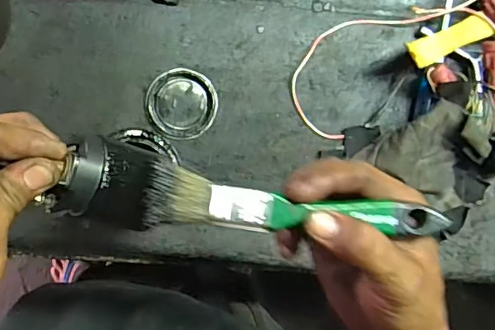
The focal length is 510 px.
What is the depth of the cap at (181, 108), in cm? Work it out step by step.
Edges: (144, 104), (218, 104)
Actual span across the view ≈ 8.0 cm
Span in the image = 218 - 144 = 74 px
Depth = focal length × actual span / span in the image = 510 × 8.0 / 74 = 55.1 cm
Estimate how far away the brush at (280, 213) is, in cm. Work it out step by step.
Edges: (150, 178), (446, 231)
Actual span across the view ≈ 17.8 cm
Span in the image = √((446 - 150)² + (231 - 178)²) = 301 px
Depth = focal length × actual span / span in the image = 510 × 17.8 / 301 = 30.2 cm
